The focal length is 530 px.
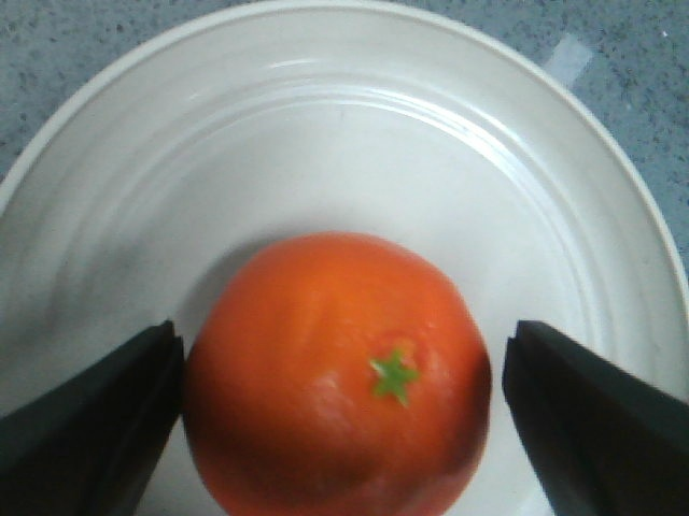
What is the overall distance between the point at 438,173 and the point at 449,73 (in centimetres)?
3.2

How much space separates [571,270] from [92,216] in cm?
15.0

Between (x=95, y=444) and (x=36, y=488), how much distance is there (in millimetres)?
13

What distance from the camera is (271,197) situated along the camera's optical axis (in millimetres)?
163

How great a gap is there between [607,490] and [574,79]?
0.171 metres

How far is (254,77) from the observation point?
0.156 meters

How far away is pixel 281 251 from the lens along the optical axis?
115mm

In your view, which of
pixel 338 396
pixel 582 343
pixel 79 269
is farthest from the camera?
pixel 582 343

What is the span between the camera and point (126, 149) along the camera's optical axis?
0.472ft

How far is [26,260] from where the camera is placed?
5.13 inches

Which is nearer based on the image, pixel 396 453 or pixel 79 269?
pixel 396 453

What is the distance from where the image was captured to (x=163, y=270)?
0.149 metres

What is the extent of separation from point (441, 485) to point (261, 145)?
0.109m

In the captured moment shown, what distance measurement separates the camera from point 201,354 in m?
0.106

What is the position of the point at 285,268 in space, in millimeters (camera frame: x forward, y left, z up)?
(110, 12, -7)

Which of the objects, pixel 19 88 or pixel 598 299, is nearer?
pixel 19 88

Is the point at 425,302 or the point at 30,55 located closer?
the point at 425,302

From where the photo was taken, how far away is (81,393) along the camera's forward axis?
3.03 inches

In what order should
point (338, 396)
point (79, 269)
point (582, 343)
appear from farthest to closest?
point (582, 343) > point (79, 269) > point (338, 396)

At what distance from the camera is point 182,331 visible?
5.79 inches

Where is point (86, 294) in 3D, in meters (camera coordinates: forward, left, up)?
(0.143, 0.070, -0.016)

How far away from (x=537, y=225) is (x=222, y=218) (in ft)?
0.346

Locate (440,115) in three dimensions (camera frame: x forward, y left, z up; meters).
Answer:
(0.178, -0.032, 0.040)
